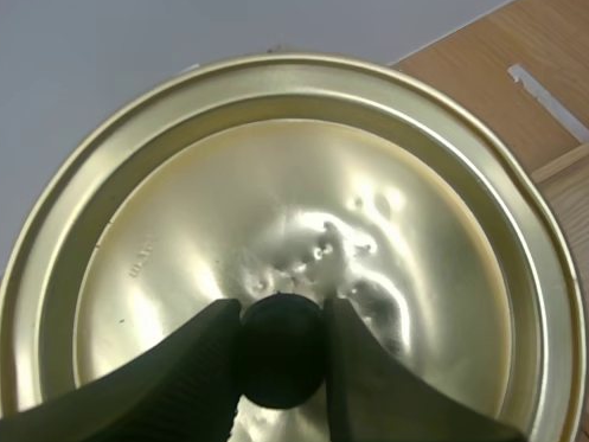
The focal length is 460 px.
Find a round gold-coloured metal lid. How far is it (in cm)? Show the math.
Pixel: (317, 177)
Edge pixels: (30, 218), (577, 285)
Apparent size = sqrt((577 - 30)^2 + (285 - 218)^2) = 551 px
Physical size ≈ 16.4 cm
Depth = focal length * physical size / apparent size = 460 * 16.4 / 551 = 13.7 cm
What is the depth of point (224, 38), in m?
0.28
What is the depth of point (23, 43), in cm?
22.5
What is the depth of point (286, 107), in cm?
14.9
